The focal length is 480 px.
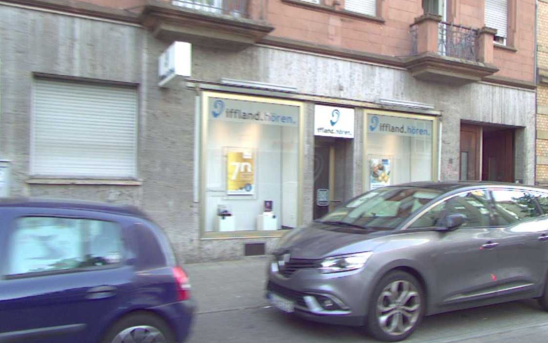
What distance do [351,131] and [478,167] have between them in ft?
19.5

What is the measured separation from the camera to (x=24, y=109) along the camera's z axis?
7502mm

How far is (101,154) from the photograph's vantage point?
8296 millimetres

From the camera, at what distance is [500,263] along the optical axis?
5.80 metres

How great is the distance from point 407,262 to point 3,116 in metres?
6.25

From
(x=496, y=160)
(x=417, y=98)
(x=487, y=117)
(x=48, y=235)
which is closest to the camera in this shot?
(x=48, y=235)

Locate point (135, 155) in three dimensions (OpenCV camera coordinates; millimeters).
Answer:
(-2407, -259, 8314)

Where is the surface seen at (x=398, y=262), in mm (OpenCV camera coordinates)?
(1301, 910, 5023)

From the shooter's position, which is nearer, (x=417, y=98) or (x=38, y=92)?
(x=38, y=92)

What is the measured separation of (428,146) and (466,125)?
178 cm

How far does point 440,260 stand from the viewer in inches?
206

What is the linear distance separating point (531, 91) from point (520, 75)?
1.95 feet

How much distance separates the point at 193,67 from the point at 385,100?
14.3 feet

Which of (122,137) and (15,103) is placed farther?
(122,137)

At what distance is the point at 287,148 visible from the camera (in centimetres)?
1023

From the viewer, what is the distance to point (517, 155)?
13201 mm

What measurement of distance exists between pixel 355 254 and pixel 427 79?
7.75 m

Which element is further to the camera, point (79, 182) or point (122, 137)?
point (122, 137)

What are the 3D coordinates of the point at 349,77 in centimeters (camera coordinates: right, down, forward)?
(164, -196, 1047)

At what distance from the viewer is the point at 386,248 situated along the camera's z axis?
4935 millimetres

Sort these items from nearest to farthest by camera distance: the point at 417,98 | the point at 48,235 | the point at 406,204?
the point at 48,235 → the point at 406,204 → the point at 417,98

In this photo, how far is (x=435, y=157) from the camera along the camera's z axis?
11.6 meters

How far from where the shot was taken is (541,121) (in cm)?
1367
